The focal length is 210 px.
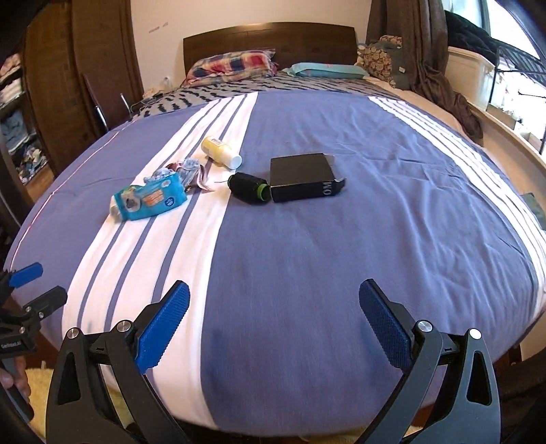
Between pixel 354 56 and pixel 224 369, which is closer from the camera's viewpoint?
pixel 224 369

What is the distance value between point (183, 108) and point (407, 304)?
99.7 cm

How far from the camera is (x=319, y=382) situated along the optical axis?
0.110 m

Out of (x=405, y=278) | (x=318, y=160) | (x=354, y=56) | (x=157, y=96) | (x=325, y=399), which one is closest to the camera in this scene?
(x=325, y=399)

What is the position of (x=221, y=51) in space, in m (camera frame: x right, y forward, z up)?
(-0.420, 1.269, 1.448)

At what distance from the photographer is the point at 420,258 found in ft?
0.515

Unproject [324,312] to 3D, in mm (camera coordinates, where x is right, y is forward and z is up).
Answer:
(37, 139, -63)

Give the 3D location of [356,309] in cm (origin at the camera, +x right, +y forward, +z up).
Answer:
(6.1, 13.7, -6.2)

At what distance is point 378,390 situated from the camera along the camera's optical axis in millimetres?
103

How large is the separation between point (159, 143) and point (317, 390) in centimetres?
54.6

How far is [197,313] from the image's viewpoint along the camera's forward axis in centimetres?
14.4

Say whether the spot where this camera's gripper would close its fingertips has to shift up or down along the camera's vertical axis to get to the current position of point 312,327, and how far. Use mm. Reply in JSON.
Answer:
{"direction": "down", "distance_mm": 35}

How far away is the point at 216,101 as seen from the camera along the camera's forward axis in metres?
0.709

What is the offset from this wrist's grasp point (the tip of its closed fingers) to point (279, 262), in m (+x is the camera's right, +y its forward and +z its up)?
(0.005, 0.042, 0.006)

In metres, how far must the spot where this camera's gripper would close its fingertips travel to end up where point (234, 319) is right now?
0.045

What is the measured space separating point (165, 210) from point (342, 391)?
0.862 ft

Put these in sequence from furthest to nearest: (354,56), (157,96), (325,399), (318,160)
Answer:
(157,96)
(354,56)
(318,160)
(325,399)

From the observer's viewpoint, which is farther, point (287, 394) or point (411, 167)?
point (411, 167)

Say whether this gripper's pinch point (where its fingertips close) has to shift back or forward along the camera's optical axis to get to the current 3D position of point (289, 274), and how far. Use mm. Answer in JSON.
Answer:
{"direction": "forward", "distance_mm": 34}

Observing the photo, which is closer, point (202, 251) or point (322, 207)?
point (202, 251)

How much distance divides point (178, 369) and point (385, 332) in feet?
0.458

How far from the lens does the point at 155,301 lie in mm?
151

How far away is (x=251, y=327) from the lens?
0.448 ft

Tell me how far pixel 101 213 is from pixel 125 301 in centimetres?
19.6

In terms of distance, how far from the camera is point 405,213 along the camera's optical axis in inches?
7.78

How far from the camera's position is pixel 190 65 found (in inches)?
52.43

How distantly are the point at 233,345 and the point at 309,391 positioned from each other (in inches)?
2.48
